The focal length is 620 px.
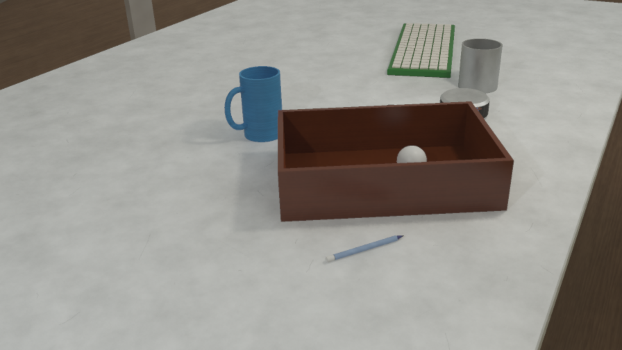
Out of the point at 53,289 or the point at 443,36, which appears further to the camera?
the point at 443,36

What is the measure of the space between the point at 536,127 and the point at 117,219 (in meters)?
0.69

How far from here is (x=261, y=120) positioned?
101.1cm

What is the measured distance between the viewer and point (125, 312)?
0.67 meters

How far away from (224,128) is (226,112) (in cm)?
9.5

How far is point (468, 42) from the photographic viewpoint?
1208 mm

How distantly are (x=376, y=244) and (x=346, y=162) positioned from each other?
22.2 cm

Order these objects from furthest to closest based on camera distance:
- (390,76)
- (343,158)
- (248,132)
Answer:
(390,76) > (248,132) > (343,158)

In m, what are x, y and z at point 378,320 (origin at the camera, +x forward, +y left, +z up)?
(0.646, -0.070, -0.151)

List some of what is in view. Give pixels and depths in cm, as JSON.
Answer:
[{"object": "keyboard", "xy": [423, 51], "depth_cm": 137.9}, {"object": "mug", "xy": [257, 103], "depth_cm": 99.7}, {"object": "pen", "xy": [362, 248], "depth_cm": 74.9}]

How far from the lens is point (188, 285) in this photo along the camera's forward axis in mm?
706

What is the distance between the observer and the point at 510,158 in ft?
2.60

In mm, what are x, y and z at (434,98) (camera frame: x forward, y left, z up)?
(1174, -234, 144)

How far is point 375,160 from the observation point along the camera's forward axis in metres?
0.96

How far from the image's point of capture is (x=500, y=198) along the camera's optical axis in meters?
0.81

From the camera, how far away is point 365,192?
31.52 inches

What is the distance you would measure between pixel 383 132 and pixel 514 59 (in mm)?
544

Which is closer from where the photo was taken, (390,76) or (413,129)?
(413,129)
